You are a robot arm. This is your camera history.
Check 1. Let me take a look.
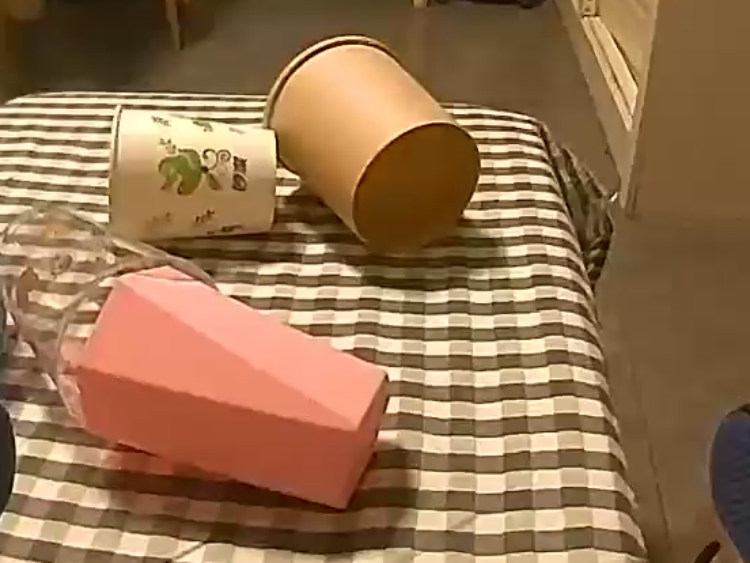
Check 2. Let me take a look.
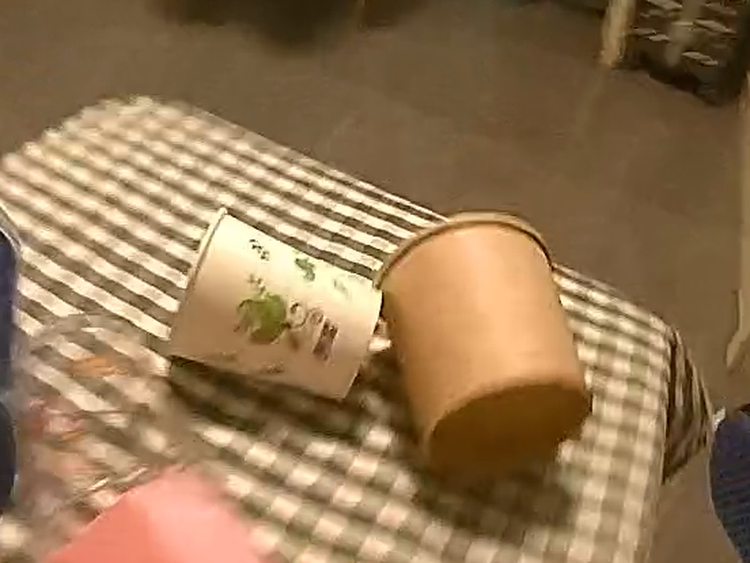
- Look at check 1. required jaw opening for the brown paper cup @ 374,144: 7.6 cm
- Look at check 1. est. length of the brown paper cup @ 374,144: 12.0 cm
